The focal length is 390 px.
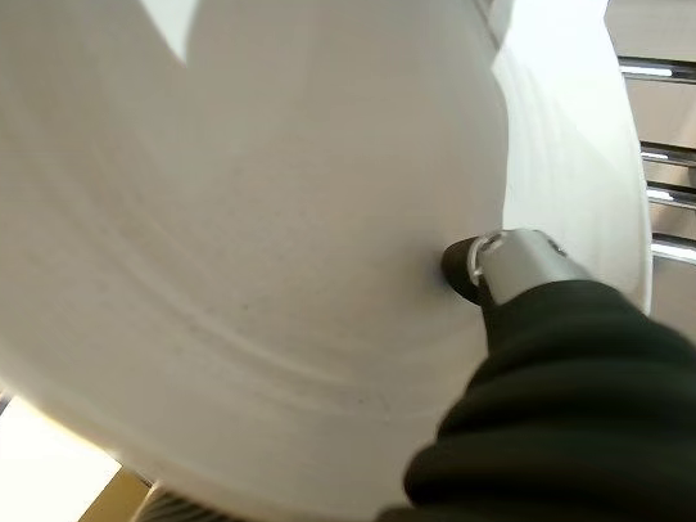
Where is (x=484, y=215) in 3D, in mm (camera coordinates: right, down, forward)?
(43, -14, 129)

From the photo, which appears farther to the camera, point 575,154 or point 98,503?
point 98,503

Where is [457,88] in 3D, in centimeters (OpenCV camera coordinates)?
(3.4, -5.4, 13.0)

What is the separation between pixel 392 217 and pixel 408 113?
3.4 cm

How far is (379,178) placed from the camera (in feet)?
0.384

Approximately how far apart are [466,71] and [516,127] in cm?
2.4

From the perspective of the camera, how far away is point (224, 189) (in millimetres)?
92

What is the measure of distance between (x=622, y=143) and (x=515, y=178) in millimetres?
32

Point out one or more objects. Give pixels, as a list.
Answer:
- plate (239, 223)

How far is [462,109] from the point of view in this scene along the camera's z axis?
0.130m

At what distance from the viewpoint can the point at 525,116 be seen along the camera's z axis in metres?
0.134

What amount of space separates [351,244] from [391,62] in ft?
0.192

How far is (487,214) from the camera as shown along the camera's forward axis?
0.427 ft

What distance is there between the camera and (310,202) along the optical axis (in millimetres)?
105

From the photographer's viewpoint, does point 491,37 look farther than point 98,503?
No

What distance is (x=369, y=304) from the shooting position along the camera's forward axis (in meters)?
0.105

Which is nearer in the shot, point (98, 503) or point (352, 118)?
point (352, 118)

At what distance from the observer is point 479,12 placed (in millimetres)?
128
